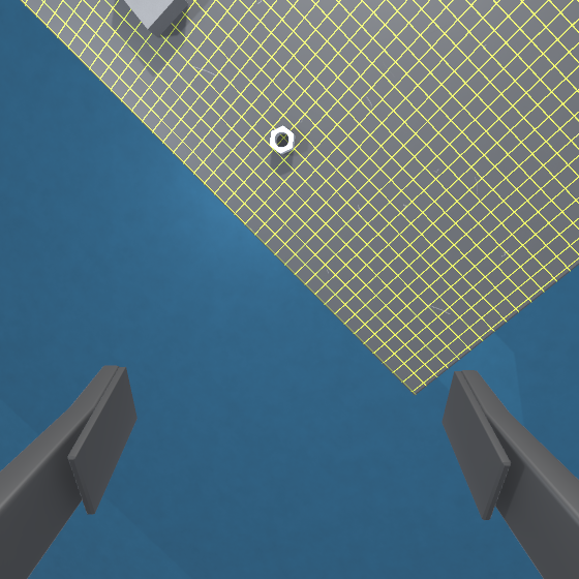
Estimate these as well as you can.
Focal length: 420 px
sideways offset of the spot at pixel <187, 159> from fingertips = 9 centimetres to the left
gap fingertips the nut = 28 centimetres
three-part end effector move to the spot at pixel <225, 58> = 6 centimetres to the left, 9 centimetres up, 31 centimetres forward
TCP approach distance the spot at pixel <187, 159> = 29 centimetres
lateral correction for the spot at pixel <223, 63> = left
